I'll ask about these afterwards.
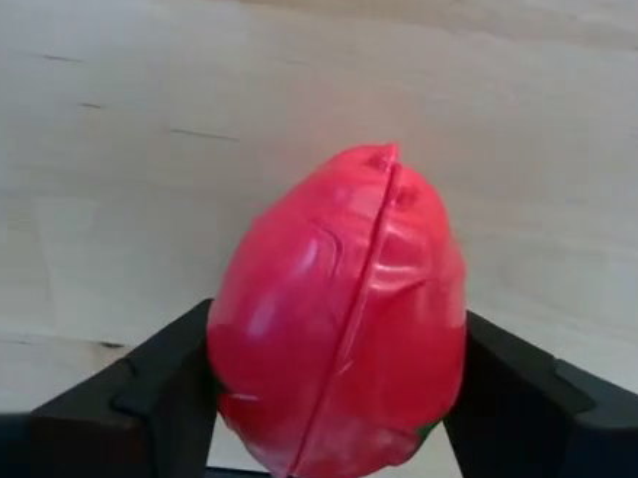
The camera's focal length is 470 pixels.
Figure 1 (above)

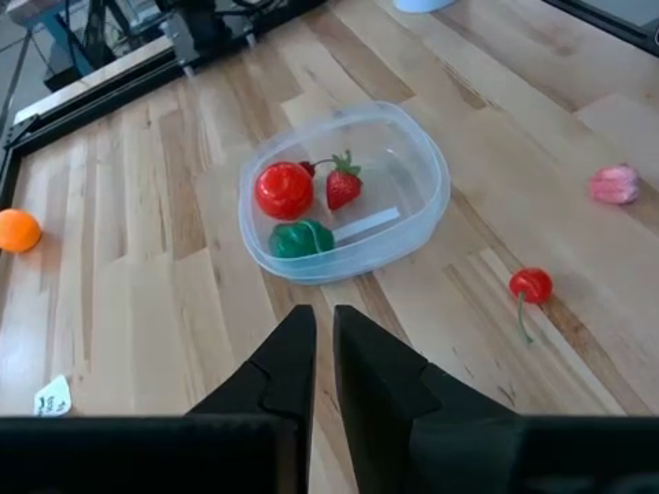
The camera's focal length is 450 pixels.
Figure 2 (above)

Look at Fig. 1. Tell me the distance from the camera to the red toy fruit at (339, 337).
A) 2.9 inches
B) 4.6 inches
A
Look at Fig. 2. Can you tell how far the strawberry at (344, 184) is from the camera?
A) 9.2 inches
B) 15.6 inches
B
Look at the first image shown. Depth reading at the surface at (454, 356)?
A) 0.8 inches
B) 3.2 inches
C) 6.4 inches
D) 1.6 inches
B
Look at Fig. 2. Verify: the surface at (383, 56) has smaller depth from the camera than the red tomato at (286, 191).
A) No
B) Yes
A
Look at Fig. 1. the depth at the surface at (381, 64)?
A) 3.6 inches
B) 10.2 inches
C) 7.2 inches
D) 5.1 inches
A
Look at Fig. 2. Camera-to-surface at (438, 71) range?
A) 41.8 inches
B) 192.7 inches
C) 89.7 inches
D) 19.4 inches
D
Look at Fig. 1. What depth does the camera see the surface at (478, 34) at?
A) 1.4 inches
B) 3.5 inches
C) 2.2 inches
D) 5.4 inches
B
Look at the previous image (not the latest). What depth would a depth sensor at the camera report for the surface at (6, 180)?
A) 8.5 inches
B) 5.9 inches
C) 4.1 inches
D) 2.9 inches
C
